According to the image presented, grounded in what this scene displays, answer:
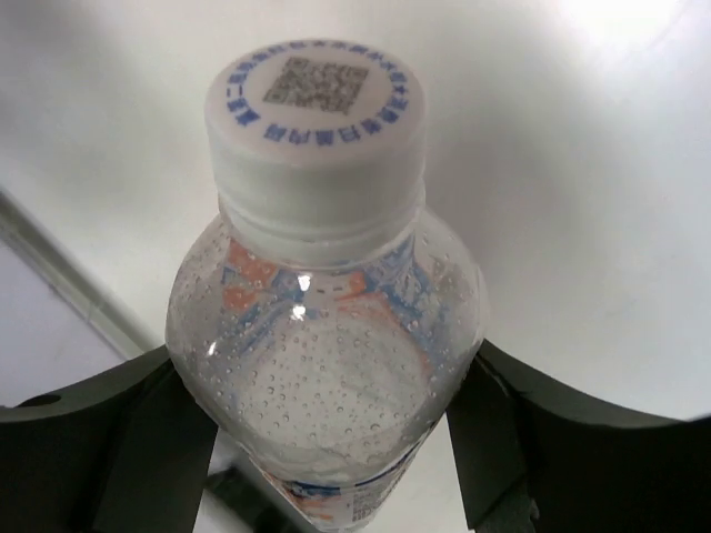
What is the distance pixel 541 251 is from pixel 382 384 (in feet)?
0.576

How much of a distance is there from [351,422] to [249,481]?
0.398 meters

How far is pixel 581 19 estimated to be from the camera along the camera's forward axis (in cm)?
18.1

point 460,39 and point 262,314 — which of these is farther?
point 460,39

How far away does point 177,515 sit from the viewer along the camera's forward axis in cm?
10.0

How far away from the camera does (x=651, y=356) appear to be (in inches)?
9.48

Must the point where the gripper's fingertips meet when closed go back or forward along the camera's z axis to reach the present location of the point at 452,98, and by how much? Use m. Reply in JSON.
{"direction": "forward", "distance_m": 0.061}

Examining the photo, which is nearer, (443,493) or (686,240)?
(686,240)

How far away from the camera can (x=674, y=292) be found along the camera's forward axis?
221 mm

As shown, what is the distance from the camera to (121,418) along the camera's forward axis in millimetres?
76

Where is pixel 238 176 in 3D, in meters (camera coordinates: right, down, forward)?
(-0.018, -0.015, 0.067)

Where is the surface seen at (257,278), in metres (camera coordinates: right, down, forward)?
(-0.019, 0.001, 0.083)

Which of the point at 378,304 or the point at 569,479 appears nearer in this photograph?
the point at 569,479

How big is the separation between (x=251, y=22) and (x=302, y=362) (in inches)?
8.11

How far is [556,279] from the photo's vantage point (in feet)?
0.778

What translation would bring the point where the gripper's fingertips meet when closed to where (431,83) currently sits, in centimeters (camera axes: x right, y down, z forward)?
(4.3, -10.9, 6.1)

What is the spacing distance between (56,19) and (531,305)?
0.327 meters

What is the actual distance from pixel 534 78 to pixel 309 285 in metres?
0.172

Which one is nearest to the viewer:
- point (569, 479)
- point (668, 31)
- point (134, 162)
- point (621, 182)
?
point (569, 479)

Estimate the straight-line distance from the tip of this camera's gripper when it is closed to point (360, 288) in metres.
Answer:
0.069

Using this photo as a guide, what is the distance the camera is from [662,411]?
254mm

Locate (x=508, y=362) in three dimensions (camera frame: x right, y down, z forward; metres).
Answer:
(0.035, 0.021, 0.101)

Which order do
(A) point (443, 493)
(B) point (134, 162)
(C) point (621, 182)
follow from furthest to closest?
(A) point (443, 493), (B) point (134, 162), (C) point (621, 182)

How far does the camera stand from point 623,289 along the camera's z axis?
0.748 ft

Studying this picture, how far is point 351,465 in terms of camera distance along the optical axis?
96 millimetres

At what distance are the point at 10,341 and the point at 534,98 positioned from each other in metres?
0.521

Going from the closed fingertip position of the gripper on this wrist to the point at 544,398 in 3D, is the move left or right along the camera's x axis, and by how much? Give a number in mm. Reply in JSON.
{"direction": "right", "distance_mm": 41}
